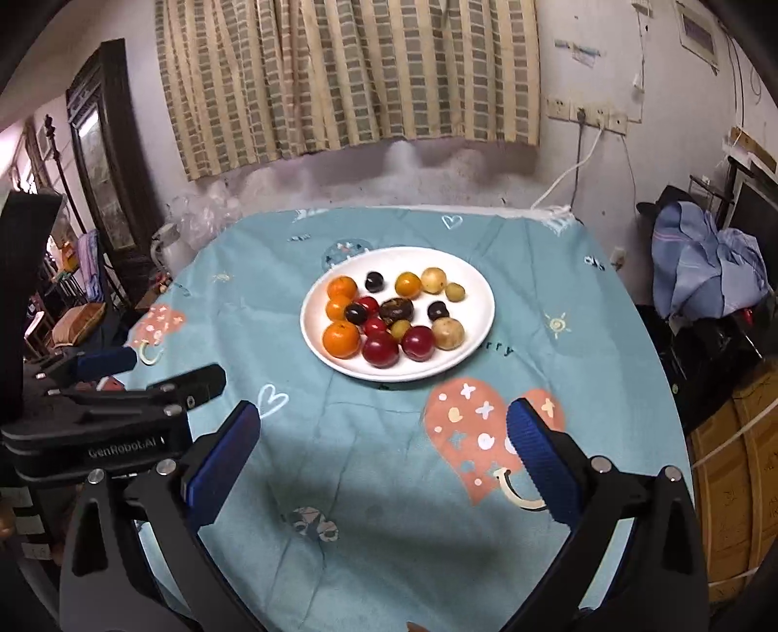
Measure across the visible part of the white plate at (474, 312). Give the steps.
True size ≈ 25.1 cm
Edge pixels: (300, 325), (494, 304)
Size in the image = √((494 - 300)² + (325 - 304)²) = 195 px
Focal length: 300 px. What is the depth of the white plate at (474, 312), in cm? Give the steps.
Distance = focal length · true size / size in the image = 300 · 25.1 / 195 = 38.6 cm
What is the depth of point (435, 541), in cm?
20.3
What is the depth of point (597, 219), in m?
0.946
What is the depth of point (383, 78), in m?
0.765
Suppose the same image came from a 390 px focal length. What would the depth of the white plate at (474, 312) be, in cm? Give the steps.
Distance = focal length · true size / size in the image = 390 · 25.1 / 195 = 50.2 cm
